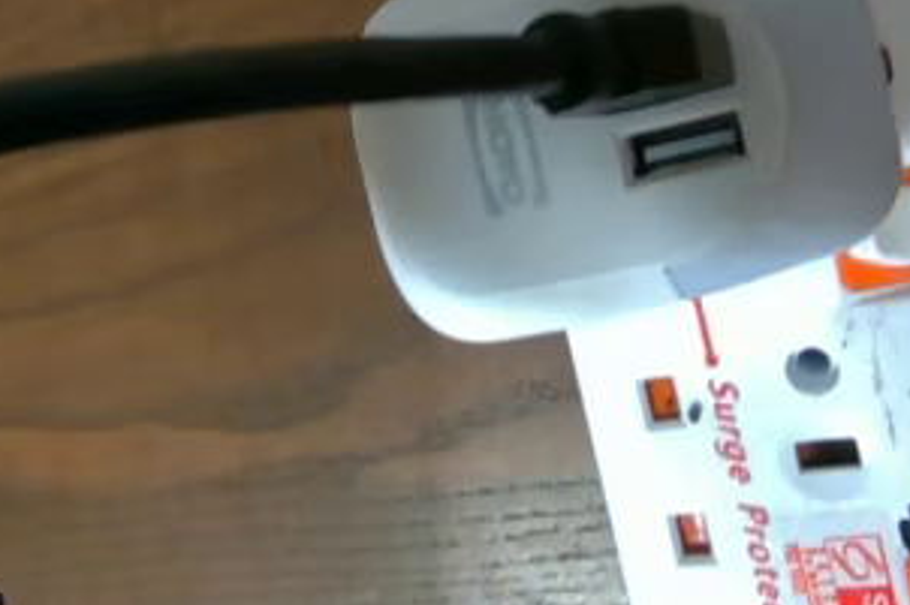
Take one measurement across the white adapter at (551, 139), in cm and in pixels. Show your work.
Actual size ≈ 6.5 cm
Endpoints: (369, 186), (880, 55)
Apparent size = √((880 - 369)² + (186 - 55)²) = 528 px
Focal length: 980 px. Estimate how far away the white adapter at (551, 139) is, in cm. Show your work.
Distance = focal length × actual size / apparent size = 980 × 6.5 / 528 = 12.1 cm
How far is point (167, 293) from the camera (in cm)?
22.0
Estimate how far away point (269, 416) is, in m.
0.213
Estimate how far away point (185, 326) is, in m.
0.219
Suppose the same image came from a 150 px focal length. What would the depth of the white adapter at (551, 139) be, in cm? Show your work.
Distance = focal length × actual size / apparent size = 150 × 6.5 / 528 = 1.8 cm
